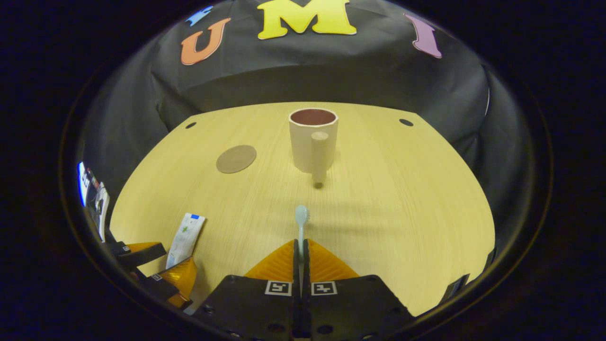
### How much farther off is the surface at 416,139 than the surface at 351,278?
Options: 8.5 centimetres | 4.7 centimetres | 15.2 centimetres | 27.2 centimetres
27.2 centimetres

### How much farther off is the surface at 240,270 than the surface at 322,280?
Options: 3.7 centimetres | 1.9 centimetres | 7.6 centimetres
7.6 centimetres

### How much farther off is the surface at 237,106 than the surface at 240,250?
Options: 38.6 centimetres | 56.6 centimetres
38.6 centimetres

